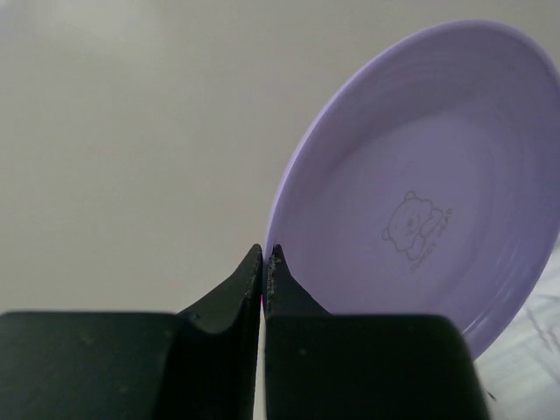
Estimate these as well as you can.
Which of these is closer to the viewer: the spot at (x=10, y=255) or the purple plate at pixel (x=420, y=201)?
the purple plate at pixel (x=420, y=201)
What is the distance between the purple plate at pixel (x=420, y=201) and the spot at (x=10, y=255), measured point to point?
approximately 35.6 centimeters
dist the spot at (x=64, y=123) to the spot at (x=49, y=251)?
approximately 12.3 centimeters
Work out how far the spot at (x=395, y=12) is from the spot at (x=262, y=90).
approximately 13.9 centimeters
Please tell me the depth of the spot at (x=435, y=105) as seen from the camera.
approximately 15.6 centimeters
